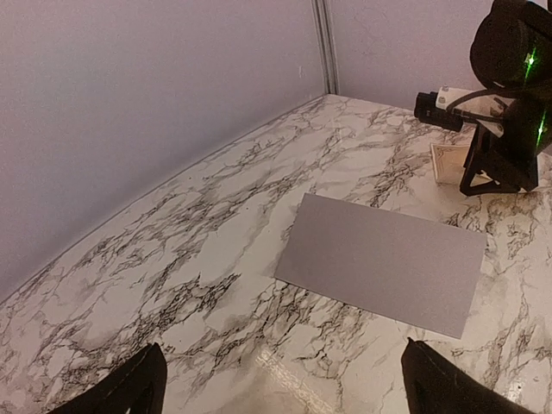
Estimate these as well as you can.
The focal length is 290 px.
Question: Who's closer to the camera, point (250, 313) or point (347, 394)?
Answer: point (347, 394)

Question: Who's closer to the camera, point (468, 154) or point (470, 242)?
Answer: point (470, 242)

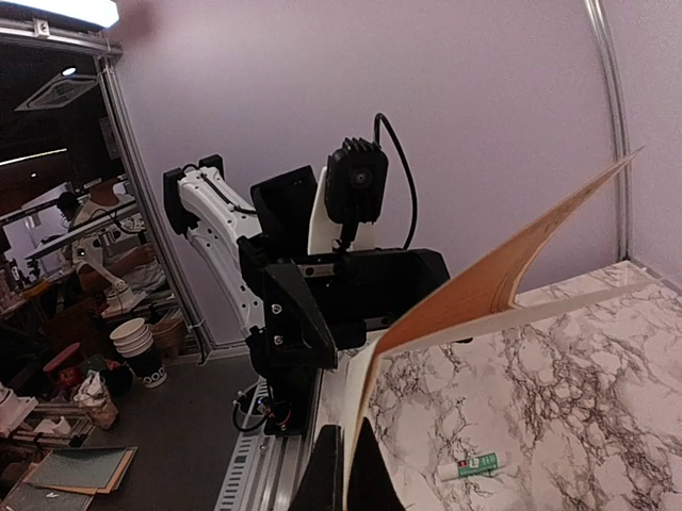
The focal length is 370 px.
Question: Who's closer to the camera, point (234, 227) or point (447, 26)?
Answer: point (234, 227)

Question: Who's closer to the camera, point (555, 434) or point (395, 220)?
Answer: point (555, 434)

